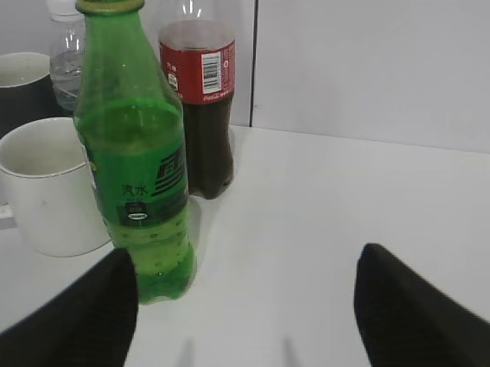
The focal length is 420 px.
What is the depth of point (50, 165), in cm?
34.4
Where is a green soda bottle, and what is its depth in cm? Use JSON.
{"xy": [135, 173], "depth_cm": 20.9}
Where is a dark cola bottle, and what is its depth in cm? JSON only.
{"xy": [201, 104], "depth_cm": 31.9}
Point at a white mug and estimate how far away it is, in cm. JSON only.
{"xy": [47, 185], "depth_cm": 28.2}
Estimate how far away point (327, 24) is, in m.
0.39
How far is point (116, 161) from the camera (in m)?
0.20
